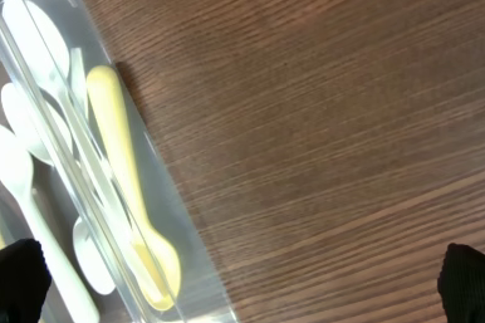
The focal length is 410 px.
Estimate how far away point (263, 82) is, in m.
0.243
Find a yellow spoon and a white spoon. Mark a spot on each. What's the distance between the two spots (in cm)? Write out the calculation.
Yellow spoon: at (104, 89), depth ≈ 24.7 cm
White spoon: at (10, 158), depth ≈ 26.8 cm
Gap across the image ≈ 8.3 cm
Depth gap = 26.8 − 24.7 = 2.1 cm
Distance = √(gap across the image² + depth gap²) = √(8.3² + 2.1²) = 8.6 cm
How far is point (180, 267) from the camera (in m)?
0.258
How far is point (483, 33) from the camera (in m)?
0.216
